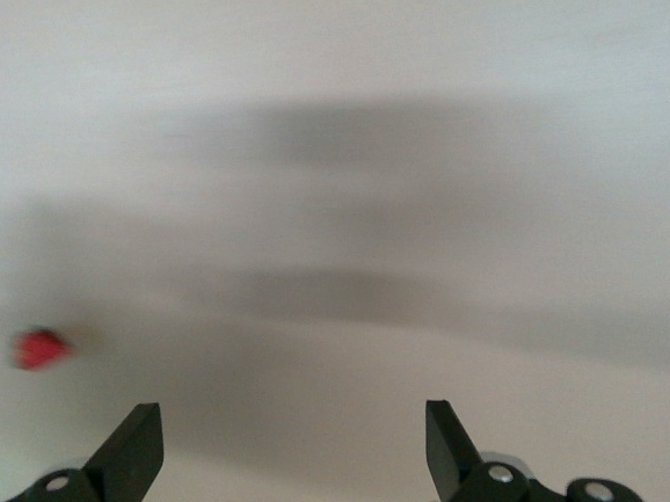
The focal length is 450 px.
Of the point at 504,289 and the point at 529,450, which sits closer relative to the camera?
the point at 504,289

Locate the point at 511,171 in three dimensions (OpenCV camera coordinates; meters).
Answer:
(0.088, -0.040, 0.224)

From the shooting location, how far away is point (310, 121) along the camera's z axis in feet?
0.812

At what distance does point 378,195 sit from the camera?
24.8 centimetres

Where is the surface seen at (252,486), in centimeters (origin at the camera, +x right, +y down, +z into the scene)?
(-6.5, 18.4, 34.9)

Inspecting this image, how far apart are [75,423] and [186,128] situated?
0.971 ft

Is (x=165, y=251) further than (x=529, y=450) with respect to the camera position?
Yes

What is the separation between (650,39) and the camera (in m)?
0.191

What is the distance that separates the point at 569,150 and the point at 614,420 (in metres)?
0.149

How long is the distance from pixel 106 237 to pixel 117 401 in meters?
0.146

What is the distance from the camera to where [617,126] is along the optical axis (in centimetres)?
20.5

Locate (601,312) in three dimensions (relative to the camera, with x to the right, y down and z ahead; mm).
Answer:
(136, 31, 231)

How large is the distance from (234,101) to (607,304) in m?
0.229

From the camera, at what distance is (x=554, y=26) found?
200 mm

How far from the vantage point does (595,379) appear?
242 millimetres

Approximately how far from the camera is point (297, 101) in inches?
9.70

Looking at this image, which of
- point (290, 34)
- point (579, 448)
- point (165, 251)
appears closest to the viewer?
point (290, 34)

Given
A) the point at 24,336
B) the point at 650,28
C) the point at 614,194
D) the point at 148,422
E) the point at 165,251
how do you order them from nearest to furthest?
the point at 148,422, the point at 650,28, the point at 614,194, the point at 165,251, the point at 24,336

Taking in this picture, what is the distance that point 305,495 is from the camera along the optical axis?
334 millimetres

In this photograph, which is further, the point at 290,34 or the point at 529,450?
the point at 529,450

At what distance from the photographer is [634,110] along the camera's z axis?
20.1 centimetres

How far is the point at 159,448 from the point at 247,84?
192mm

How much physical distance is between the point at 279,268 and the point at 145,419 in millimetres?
154
